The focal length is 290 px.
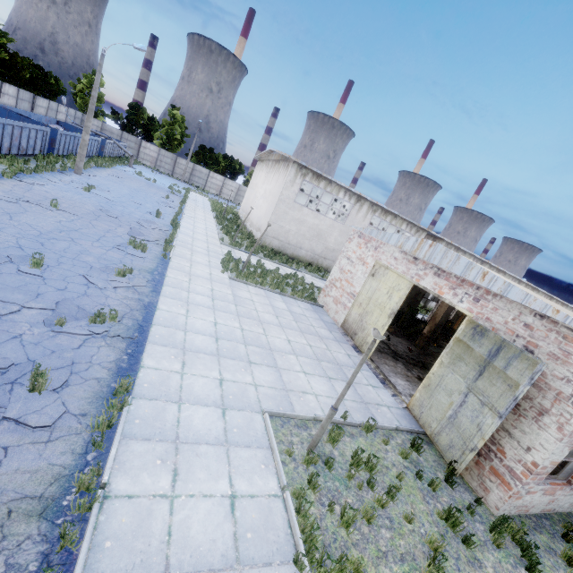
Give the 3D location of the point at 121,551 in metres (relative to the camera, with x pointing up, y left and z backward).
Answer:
(-3.47, 2.17, -3.76)

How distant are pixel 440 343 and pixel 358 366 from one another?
1855cm

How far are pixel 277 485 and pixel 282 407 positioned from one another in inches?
86.4

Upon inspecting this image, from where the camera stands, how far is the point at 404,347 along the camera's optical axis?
16641 mm

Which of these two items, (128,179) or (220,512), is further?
(128,179)

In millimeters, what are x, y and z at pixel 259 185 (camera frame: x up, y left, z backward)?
(11656, 3160, -33156)

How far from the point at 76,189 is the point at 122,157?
95.6 feet

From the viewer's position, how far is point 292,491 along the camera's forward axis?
5.55 metres

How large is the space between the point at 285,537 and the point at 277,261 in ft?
65.8

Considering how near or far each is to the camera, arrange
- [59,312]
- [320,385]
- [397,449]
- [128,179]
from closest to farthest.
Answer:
[59,312] → [397,449] → [320,385] → [128,179]

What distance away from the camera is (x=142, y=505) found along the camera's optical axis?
4.32m

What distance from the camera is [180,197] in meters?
33.6

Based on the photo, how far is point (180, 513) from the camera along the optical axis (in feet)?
14.5

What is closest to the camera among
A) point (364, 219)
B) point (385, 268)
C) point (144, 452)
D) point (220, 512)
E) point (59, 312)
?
point (220, 512)

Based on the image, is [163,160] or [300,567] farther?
[163,160]

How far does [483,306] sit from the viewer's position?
9.06 m

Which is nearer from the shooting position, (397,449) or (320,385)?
(397,449)

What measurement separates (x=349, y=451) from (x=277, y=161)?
89.3ft

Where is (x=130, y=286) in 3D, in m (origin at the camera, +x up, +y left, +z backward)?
(-0.02, 5.38, -9.88)

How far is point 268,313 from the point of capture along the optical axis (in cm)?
1303

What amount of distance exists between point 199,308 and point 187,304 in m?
0.44

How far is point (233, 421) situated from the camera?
257 inches

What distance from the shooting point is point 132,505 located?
168 inches
